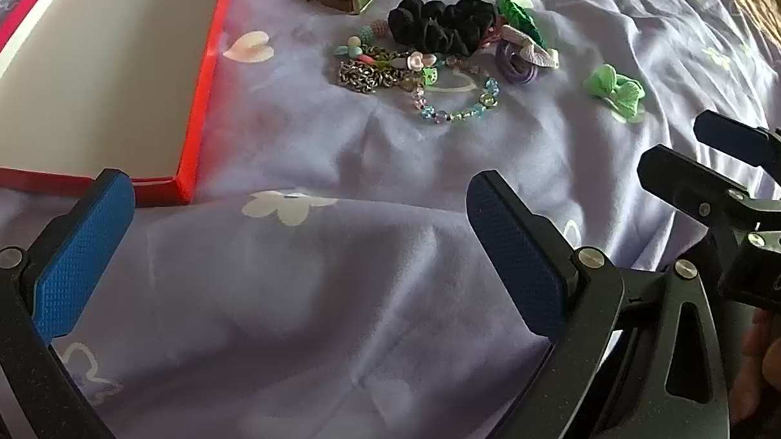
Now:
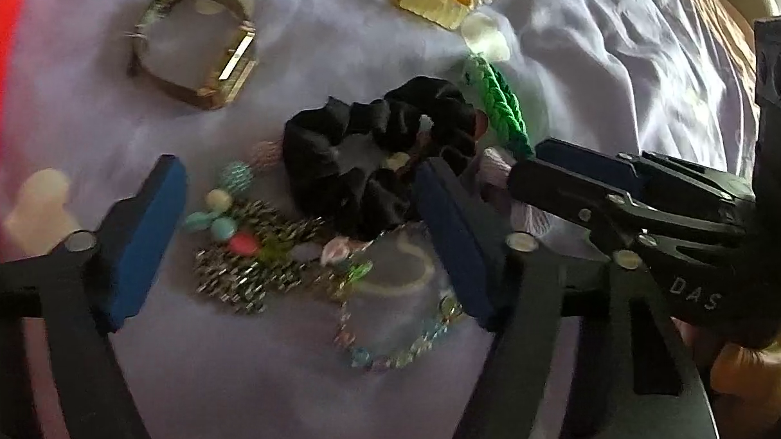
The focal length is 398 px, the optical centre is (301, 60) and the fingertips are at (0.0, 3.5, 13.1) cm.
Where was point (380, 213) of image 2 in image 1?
[438, 36]
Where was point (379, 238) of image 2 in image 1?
[441, 62]
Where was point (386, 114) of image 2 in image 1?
[443, 6]
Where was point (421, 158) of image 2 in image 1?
[465, 30]
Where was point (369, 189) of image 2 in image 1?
[431, 26]
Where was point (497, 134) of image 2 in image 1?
[513, 24]
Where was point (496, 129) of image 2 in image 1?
[514, 23]
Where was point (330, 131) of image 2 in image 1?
[412, 9]
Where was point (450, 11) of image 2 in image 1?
out of view
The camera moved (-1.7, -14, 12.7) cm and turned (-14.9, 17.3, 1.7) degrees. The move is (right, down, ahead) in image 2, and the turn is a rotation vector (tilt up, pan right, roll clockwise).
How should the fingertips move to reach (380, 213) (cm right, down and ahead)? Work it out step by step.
In image 1: (438, 36)
Lens distortion: small
Corrected for the turn = (438, 36) rotated by (14.9, -17.3, -1.7) degrees = (313, -71)
Shift in y = -71 - 213 = -284 px
Pixels from centre = -71 - 60 = -131 px
Depth = (focal length × move down - pixels from centre × move ahead) / shift = (398 × (-14) - (-131) × 12.7) / (-284) = (-5572 - (-1663.7)) / (-284) = -3908.3 / (-284) = 13.8 cm
Right of the camera ≈ 2.9 cm
Down from the camera ≈ 5.7 cm
From the fingertips = (right, down, depth) - fingertips = (2.9, 5.7, 13.8) - (0.0, 3.5, 13.1) = (2.9, 2.2, 0.7) cm
Between the fingers? no
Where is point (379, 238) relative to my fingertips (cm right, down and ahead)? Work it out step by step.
In image 1: (441, 62)
Lens distortion: significant, but it mostly cancels in the depth
Corrected for the turn = (441, 62) rotated by (14.9, -17.3, -1.7) degrees = (316, -44)
Shift in y = -44 - 238 = -282 px
Pixels from centre = -44 - 60 = -104 px
Depth = (focal length × move down - pixels from centre × move ahead) / shift = (398 × (-14) - (-104) × 12.7) / (-282) = (-5572 - (-1320.8)) / (-282) = -4251.2 / (-282) = 15.1 cm
Right of the camera ≈ 3.2 cm
Down from the camera ≈ 7.3 cm
From the fingertips = (right, down, depth) - fingertips = (3.2, 7.3, 15.1) - (0.0, 3.5, 13.1) = (3.2, 3.8, 2.0) cm
Between the fingers? no
